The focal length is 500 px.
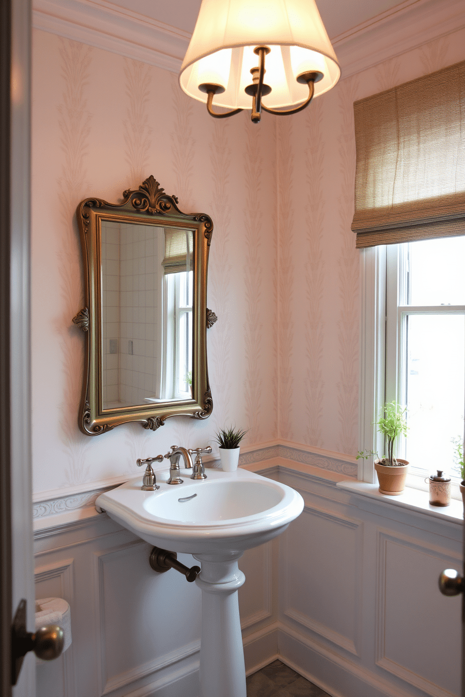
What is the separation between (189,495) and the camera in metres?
1.84

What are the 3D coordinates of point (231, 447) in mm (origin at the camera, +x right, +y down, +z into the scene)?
(-5, 405, 2025)

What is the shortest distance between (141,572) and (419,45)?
2175mm

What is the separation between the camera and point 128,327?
5.99 feet

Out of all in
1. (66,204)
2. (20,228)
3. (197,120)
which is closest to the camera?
(20,228)

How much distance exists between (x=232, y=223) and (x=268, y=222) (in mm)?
227

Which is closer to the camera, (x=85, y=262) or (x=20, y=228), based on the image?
(x=20, y=228)

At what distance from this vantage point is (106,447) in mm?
1812

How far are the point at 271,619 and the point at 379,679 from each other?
57 cm

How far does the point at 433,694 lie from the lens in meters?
1.74

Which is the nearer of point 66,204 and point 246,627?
point 66,204

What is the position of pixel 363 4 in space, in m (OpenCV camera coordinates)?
(0.46, -1.21, 1.74)

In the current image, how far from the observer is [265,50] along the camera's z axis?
39.8 inches

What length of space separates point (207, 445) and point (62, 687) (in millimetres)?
971

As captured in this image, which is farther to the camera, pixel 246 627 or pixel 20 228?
pixel 246 627

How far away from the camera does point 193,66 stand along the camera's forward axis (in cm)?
112

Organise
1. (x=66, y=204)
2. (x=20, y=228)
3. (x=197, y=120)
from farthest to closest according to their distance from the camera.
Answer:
1. (x=197, y=120)
2. (x=66, y=204)
3. (x=20, y=228)

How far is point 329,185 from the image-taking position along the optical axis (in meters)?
2.12

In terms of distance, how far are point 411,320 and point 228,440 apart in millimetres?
862

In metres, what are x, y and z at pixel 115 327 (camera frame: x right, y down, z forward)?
(-0.42, -0.08, 1.79)

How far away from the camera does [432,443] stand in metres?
1.85

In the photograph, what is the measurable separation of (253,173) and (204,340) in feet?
2.69

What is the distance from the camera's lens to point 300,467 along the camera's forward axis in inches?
89.8
